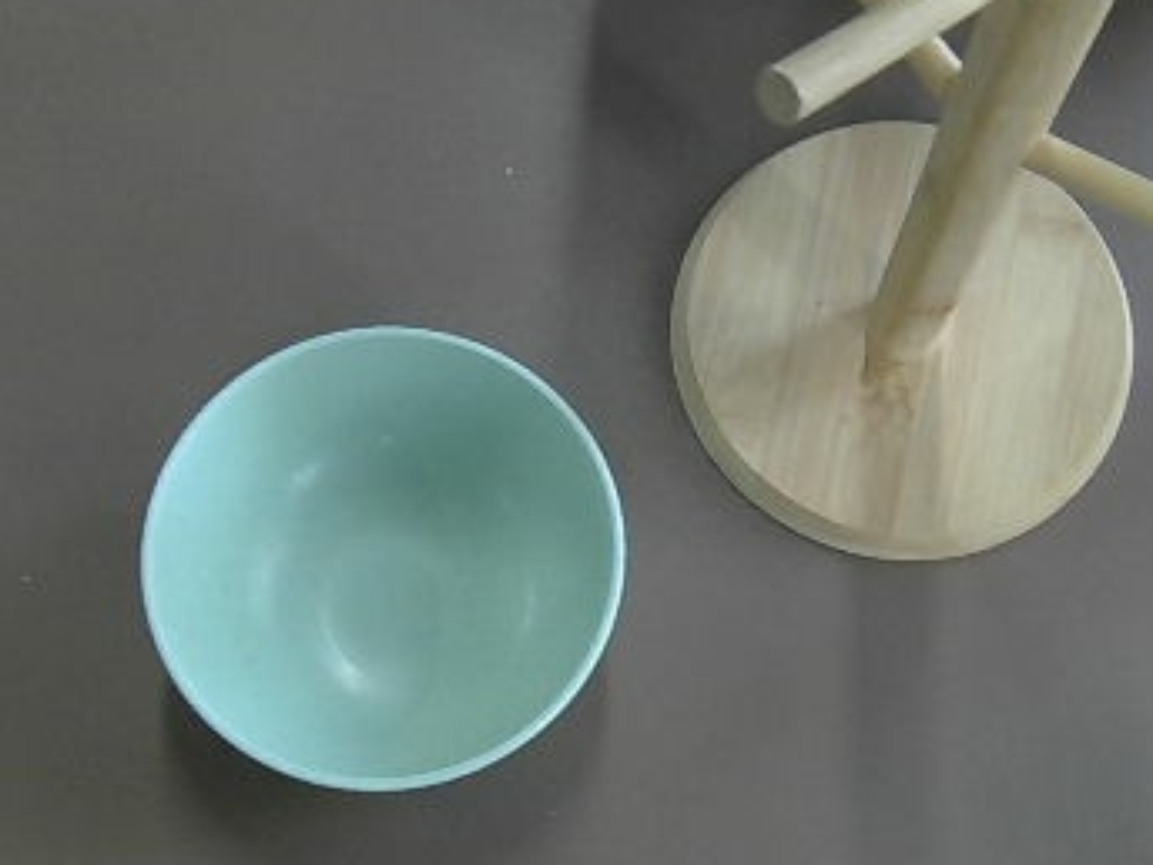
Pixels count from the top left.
Camera-to-pale green bowl range (centimeters)? 48.0 cm
is the pale green bowl thinner than 30 cm across Yes
